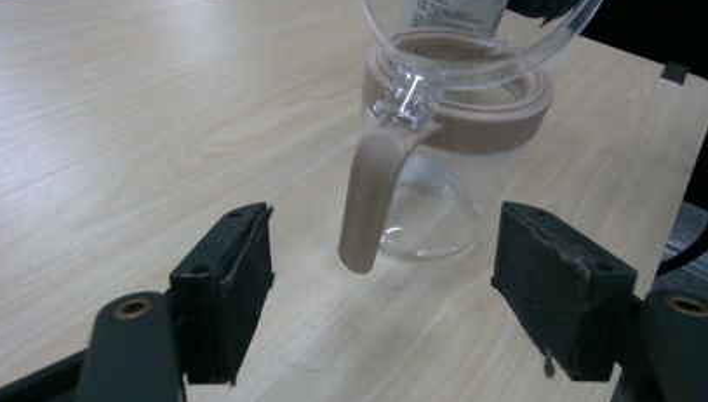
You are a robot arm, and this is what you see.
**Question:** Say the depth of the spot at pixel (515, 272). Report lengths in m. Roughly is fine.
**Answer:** 0.09 m

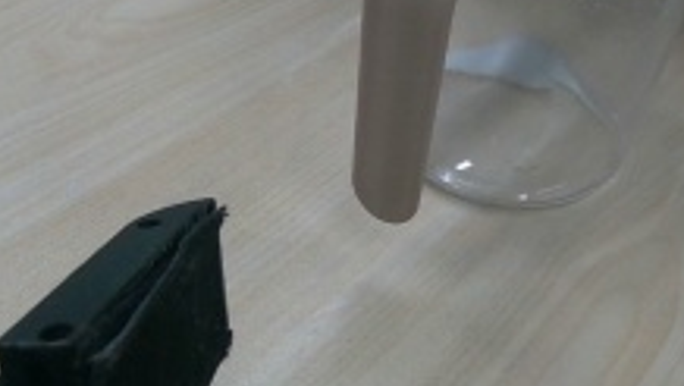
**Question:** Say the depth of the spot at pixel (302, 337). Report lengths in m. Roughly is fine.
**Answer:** 0.17 m

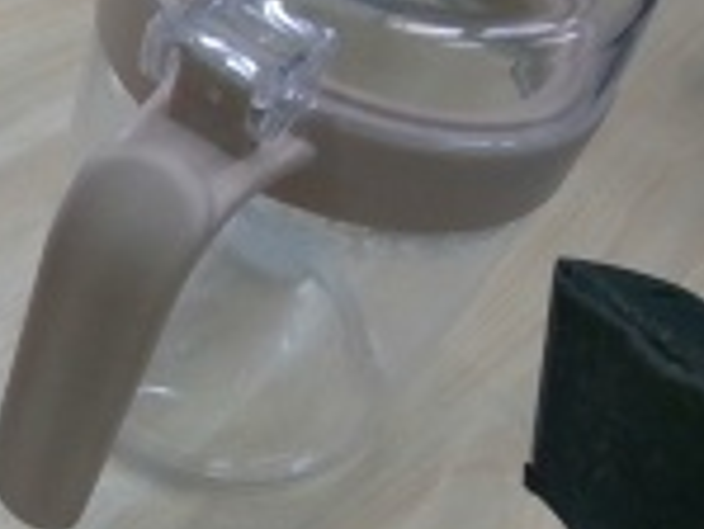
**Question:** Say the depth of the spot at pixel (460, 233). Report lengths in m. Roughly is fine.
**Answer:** 0.15 m

